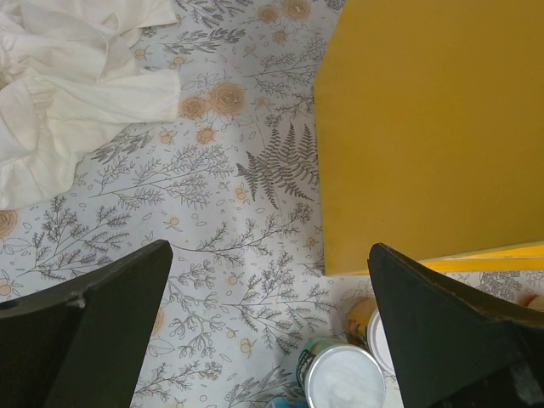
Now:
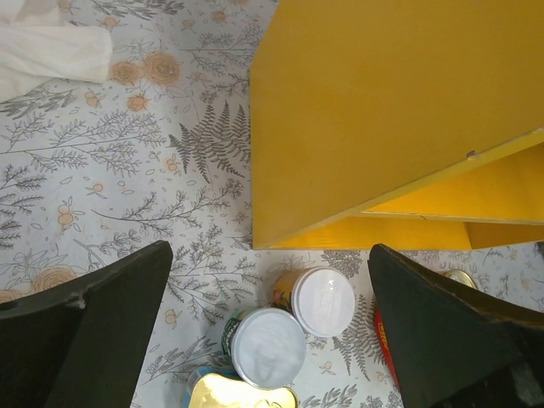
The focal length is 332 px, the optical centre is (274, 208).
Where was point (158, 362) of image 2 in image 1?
[235, 390]
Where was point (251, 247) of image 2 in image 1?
[323, 274]
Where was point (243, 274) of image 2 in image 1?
[316, 302]
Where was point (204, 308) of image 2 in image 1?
[278, 338]
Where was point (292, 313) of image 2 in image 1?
[369, 350]
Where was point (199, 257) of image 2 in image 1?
[271, 286]
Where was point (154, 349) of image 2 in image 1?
[231, 378]
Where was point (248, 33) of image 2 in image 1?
[310, 48]
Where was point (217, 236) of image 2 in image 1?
[287, 263]
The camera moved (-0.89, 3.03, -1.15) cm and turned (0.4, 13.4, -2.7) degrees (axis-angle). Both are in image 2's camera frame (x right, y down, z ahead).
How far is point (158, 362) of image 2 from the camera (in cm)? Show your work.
Same point in image 1: (235, 390)
Lens distortion: small
Without the rotation = (235, 390) rotated by (-0.4, -13.4, 2.7) degrees = (143, 400)
Disparity in y = 400 - 362 = 38 px
Pixels from centre = 400 - 208 = 192 px
Depth = (focal length * move down - pixels from centre * move ahead) / disparity = (332 * 3.03 - 192 * (-1.15)) / 38 = (1005.96 - (-220.8)) / 38 = 1226.76 / 38 = 32.3 cm
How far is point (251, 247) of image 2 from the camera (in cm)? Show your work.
Same point in image 1: (323, 274)
Lens distortion: small
Without the rotation = (323, 274) rotated by (-0.4, -13.4, 2.7) degrees = (242, 276)
Disparity in y = 276 - 247 = 29 px
Pixels from centre = 276 - 208 = 68 px
Depth = (focal length * move down - pixels from centre * move ahead) / disparity = (332 * 3.03 - 68 * (-1.15)) / 29 = (1005.96 - (-78.2)) / 29 = 1084.16 / 29 = 37.4 cm
